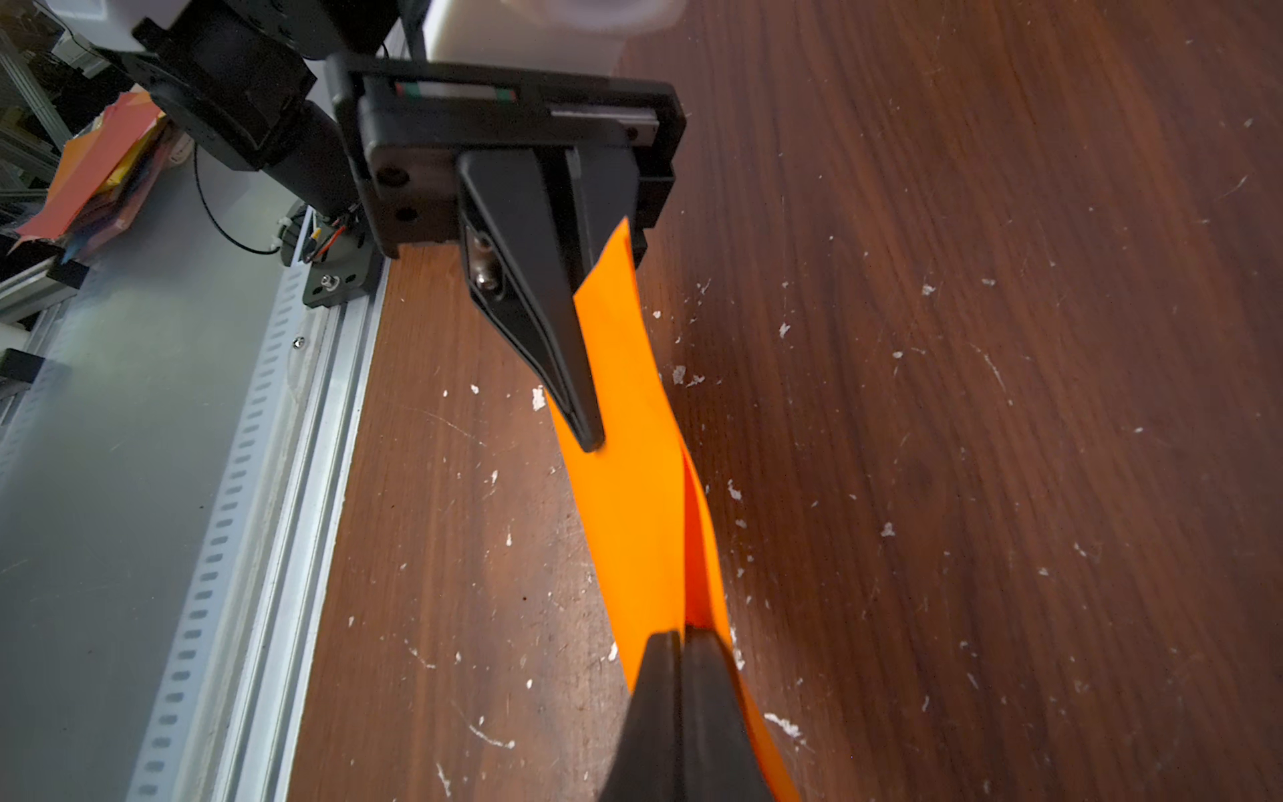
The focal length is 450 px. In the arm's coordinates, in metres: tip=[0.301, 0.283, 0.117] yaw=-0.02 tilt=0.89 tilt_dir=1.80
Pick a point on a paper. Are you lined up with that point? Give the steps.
Paper: pixel (638, 486)
Going straight down, the gripper lands at: (734, 631)
Gap right in the picture ≈ -0.005 m
Gap up in the picture ≈ 0.034 m
Picture right, in the arm's axes = (cos(yaw), sin(yaw)) = (cos(-0.02), sin(-0.02)) = (1.000, -0.020)
Picture up, in the arm's axes = (-sin(yaw), cos(yaw)) = (0.020, 1.000)
Move = gap right · picture right + gap up · picture up = -0.005 · (1.000, -0.020) + 0.034 · (0.020, 1.000) = (-0.004, 0.034) m
Target = tip + move = (0.301, 0.283) + (-0.004, 0.034) = (0.297, 0.317) m
Distance to move = √((-0.004)² + 0.034²) = 0.034 m
Lined up (within 0.02 m)? 0.034 ≥ 0.02, so no
